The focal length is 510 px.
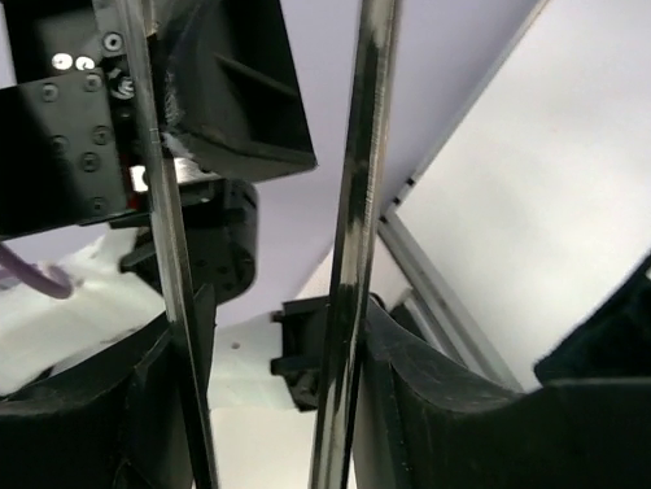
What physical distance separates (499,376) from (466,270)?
0.362 feet

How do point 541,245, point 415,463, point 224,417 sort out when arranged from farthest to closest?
point 224,417
point 541,245
point 415,463

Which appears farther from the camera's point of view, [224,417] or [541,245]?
[224,417]

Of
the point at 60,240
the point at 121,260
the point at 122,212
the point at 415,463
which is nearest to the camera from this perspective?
the point at 415,463

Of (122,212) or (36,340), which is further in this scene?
(36,340)

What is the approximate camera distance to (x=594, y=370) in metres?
0.325

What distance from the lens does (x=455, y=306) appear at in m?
0.481

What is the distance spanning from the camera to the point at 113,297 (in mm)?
316

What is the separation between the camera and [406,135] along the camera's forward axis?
0.646 m

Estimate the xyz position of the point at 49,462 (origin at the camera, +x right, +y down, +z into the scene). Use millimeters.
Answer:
(-27, 22, 49)

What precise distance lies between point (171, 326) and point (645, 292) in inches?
12.33

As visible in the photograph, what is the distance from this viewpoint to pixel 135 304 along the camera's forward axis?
0.317 metres

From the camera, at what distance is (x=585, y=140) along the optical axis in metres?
0.426

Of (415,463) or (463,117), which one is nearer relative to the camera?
(415,463)

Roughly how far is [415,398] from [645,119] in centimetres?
40.2

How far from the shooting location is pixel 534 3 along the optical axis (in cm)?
59.1

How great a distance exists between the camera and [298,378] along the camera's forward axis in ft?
1.214

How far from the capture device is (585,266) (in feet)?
1.252

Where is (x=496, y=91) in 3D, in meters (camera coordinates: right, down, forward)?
(0.181, -0.163, 0.552)

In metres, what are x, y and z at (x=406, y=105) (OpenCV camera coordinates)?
(0.098, -0.169, 0.626)

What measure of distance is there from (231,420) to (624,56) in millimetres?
678

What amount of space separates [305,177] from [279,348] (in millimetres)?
311

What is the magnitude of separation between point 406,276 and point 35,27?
17.46 inches
